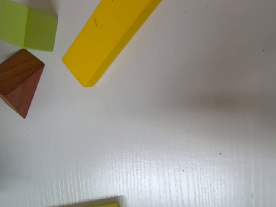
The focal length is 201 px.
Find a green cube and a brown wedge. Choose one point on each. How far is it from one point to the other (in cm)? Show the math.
Green cube: at (27, 24), depth: about 15.5 cm
Brown wedge: at (14, 80), depth: about 17.5 cm
Gap in the image plane: about 4.5 cm
Depth gap = 17.5 - 15.5 = 2.0 cm
Straight-line distance = sqrt(gap in the image plane^2 + depth gap^2) = sqrt(4.5^2 + 2.0^2) = 4.9 cm
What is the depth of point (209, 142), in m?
0.155
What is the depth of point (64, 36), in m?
0.178
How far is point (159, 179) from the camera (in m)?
0.170
